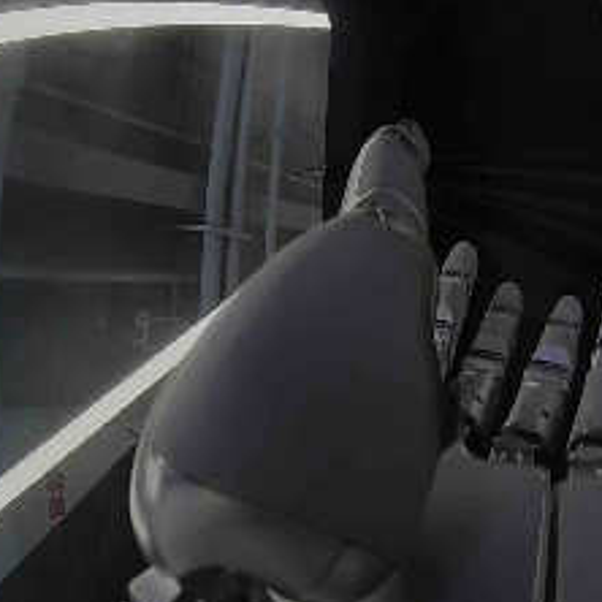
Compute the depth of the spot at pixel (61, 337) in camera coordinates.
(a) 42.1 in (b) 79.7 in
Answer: (b)
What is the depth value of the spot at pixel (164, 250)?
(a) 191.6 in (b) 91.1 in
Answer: (b)
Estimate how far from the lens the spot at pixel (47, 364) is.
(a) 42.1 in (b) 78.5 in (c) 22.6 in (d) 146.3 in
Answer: (b)
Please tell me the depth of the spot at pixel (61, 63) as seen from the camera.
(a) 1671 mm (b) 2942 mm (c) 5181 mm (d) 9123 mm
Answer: (a)
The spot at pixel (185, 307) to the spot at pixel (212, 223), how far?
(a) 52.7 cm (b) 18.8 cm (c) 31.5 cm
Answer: (a)
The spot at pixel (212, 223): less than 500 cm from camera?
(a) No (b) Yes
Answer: (b)
